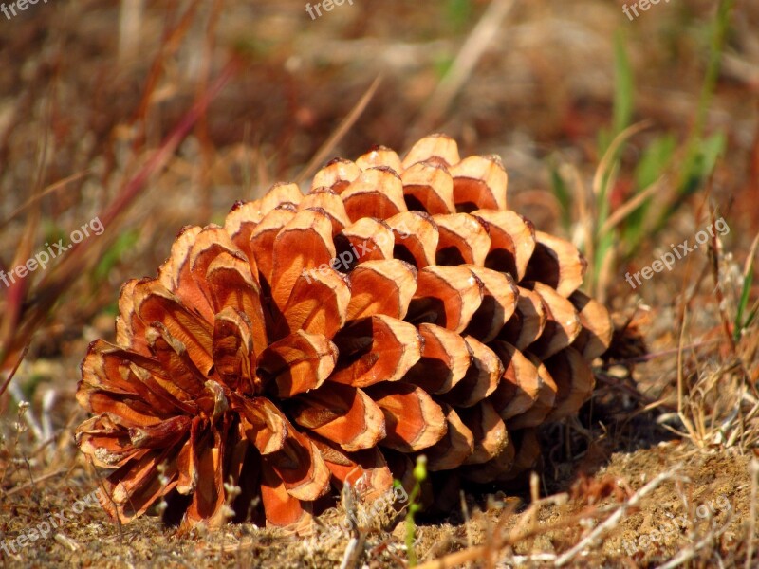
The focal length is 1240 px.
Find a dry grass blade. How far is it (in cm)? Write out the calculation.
Position in the image: (339, 133)
Edge pixels: (298, 183), (381, 77)
Size in the image = sqrt((381 - 298)^2 + (183 - 77)^2) = 135 px
Physical size: about 2.7 cm
Depth = focal length * physical size / size in the image = 1240 * 2.7 / 135 = 24.8 cm
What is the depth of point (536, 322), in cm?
19.8
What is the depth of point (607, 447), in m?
0.216
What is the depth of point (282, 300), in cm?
19.5
